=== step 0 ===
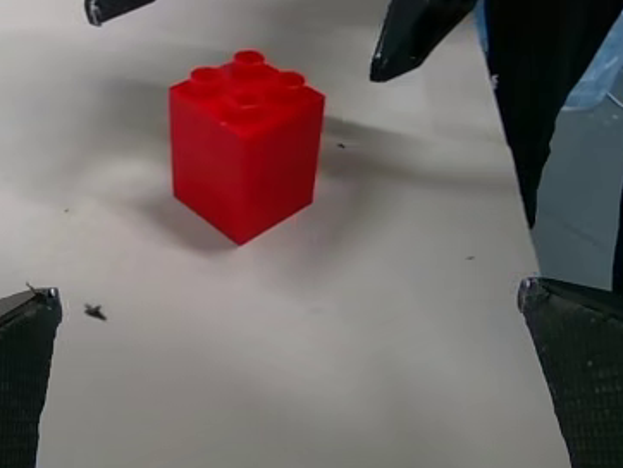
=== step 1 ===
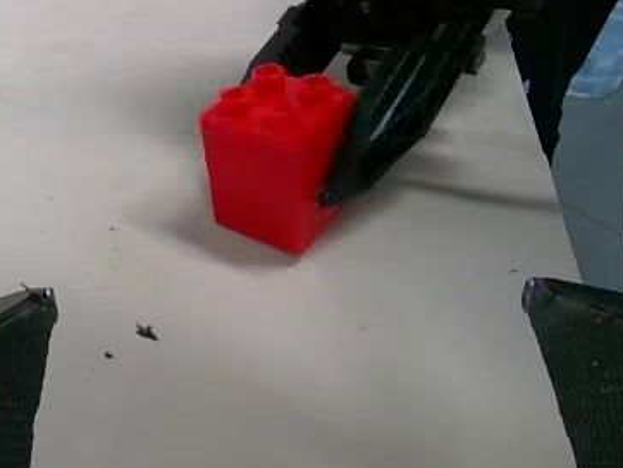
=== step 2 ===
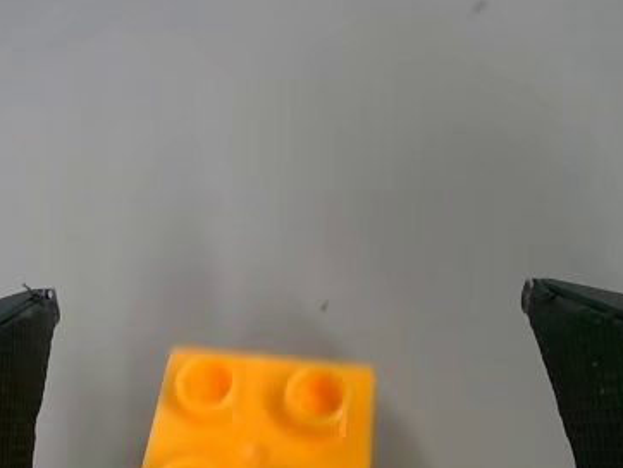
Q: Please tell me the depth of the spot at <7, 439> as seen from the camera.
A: 7.4cm
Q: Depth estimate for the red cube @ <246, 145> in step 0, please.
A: 17.3cm
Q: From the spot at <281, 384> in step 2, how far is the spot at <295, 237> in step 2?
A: 6.9cm
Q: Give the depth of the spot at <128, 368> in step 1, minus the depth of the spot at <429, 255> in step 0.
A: -3.1cm
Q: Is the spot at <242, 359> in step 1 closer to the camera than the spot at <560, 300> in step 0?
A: no
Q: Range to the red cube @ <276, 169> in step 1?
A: 18.2cm
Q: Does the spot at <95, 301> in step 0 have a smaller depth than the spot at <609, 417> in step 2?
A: no
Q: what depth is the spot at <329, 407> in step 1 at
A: 16.6cm
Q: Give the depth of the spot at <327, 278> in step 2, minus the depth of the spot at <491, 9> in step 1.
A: -4.1cm
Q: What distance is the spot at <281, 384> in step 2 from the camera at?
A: 11.5cm
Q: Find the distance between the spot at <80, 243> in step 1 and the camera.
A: 20.3cm
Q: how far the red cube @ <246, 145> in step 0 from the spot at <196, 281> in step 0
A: 4.1cm
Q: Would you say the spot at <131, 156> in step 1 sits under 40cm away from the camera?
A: yes
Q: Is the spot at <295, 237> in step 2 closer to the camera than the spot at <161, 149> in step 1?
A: yes
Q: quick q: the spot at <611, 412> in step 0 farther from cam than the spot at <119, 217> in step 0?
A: no
